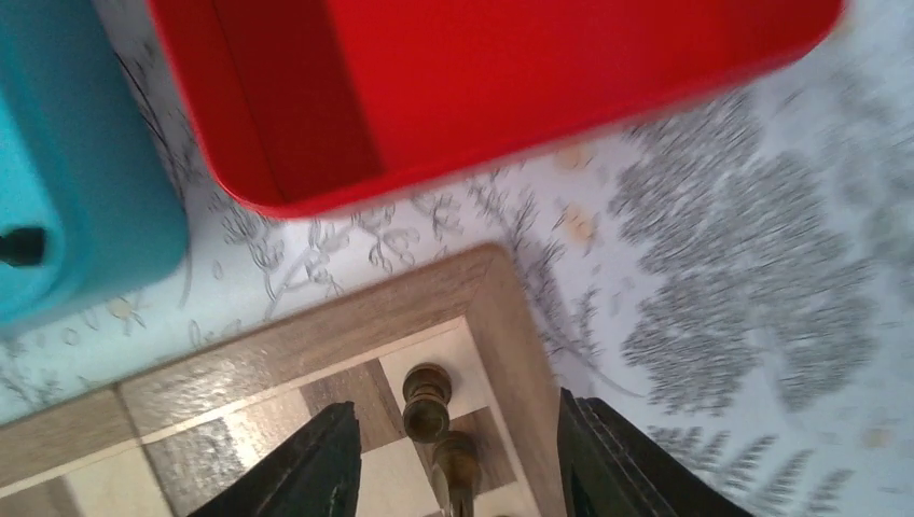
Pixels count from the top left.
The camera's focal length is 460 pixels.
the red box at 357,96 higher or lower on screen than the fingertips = higher
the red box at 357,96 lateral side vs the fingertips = left
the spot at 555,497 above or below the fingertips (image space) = below
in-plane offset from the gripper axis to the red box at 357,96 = left: 4.4 centimetres, up: 5.3 centimetres
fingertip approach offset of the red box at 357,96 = 11.2 centimetres
